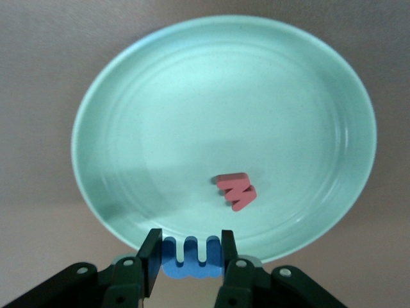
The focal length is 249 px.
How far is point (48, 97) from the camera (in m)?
0.166
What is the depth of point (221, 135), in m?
0.179
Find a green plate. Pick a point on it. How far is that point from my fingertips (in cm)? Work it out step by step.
Where the fingertips would meet: at (191, 250), depth ≈ 16.4 cm
Green plate: at (211, 95), depth ≈ 16.3 cm
Ahead = object depth − fingertip depth = 16.3 − 16.4 = -0.1 cm
Right of the fingertips ≈ 1.3 cm
Down from the fingertips ≈ -10.2 cm
Distance = √(ahead² + right² + down²) = √((-0.1)² + 1.3² + (-10.2)²) = 10.3 cm
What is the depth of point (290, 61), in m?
0.147
